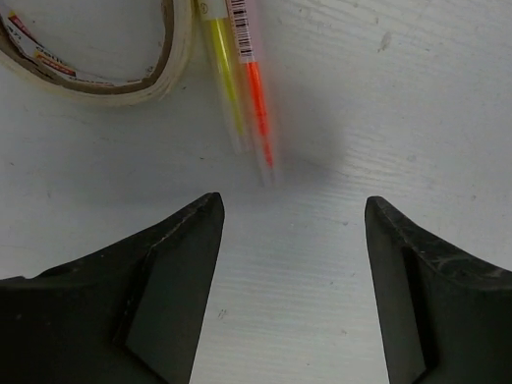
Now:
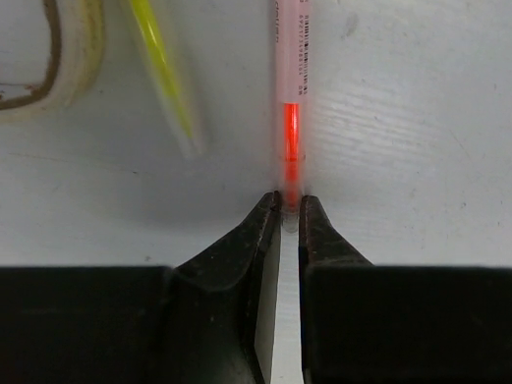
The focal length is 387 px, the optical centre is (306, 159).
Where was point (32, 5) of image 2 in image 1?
[144, 16]
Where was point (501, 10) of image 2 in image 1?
[502, 33]
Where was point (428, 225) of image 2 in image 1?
[444, 215]
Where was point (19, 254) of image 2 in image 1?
[92, 230]
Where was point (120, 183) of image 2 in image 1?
[188, 167]
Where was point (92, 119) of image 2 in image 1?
[174, 110]
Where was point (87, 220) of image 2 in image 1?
[156, 200]
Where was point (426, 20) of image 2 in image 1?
[444, 39]
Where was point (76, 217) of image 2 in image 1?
[146, 197]
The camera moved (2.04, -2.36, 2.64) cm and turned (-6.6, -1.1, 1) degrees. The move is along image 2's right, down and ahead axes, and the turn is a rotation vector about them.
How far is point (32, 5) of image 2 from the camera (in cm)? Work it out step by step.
Match in image 1: (144, 16)
Lens distortion: small
Without the rotation = (144, 16) rotated by (6.6, 1.1, -1) degrees = (142, -33)
Shift in x = 142 − 32 = 110 px
Pixels from centre = 142 − 306 = -164 px
Depth = (focal length × move right − pixels from centre × move ahead) ÷ shift = (387 × 2.04 − (-164) × 2.64) ÷ 110 = (789.48 − (-432.96)) ÷ 110 = 1222.44 ÷ 110 = 11.1 cm
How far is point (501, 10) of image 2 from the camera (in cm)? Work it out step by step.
Match in image 1: (502, 33)
Lens distortion: small
Without the rotation = (502, 33) rotated by (6.6, 1.1, -1) degrees = (518, -24)
Shift in y = -24 − 10 = -34 px
Pixels from centre = -24 − 159 = -183 px
Depth = (focal length × move down − pixels from centre × move ahead) ÷ shift = (387 × (-2.36) − (-183) × 2.64) ÷ (-34) = (-913.32 − (-483.12)) ÷ (-34) = -430.2 ÷ (-34) = 12.7 cm
